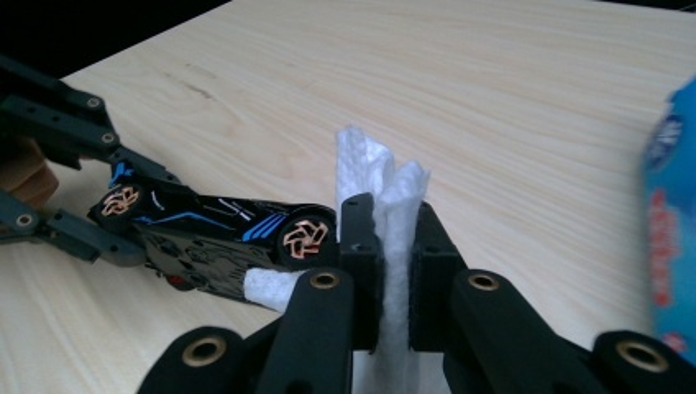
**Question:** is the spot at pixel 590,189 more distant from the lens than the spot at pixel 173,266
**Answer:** Yep.

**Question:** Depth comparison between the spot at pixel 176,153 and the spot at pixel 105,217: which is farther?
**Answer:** spot at pixel 176,153

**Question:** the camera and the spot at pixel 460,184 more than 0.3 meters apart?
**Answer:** Nope.

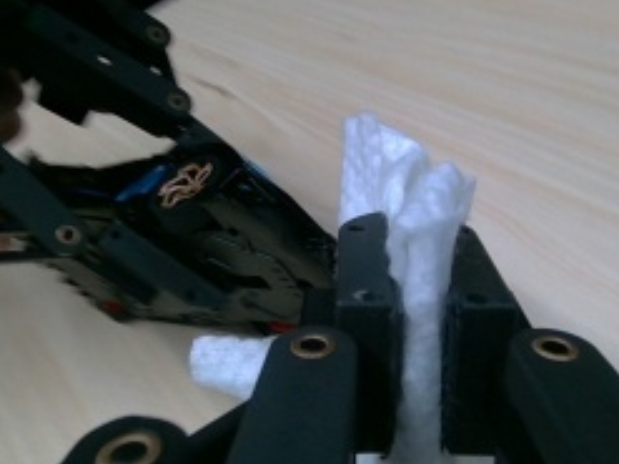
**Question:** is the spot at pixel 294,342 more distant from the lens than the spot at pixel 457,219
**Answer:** Nope.

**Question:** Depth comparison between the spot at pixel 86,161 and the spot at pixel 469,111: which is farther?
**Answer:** spot at pixel 86,161

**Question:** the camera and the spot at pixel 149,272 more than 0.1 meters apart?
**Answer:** Yep.

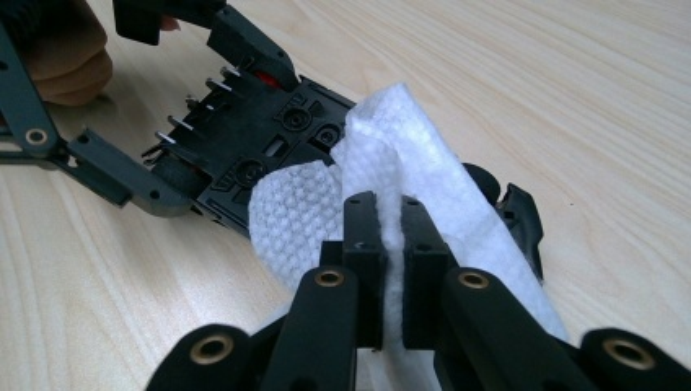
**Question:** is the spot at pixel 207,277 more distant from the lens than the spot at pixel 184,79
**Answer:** Nope.

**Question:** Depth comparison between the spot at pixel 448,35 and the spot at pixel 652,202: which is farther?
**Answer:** spot at pixel 448,35

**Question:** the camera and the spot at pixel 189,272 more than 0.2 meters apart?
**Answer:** Nope.

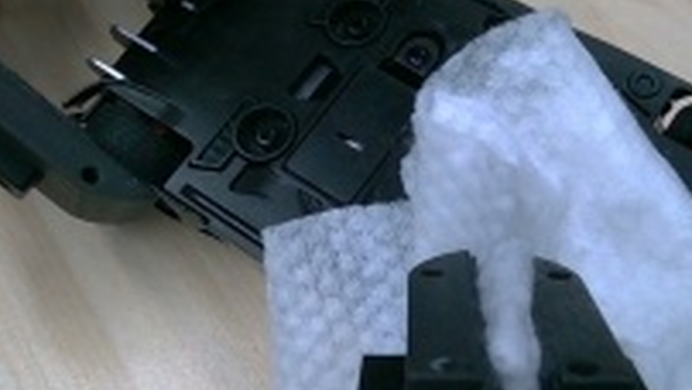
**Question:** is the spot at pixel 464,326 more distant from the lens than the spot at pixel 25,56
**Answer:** Nope.

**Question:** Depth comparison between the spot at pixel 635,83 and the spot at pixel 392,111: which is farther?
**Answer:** spot at pixel 392,111

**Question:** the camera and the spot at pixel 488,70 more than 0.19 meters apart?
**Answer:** Nope.

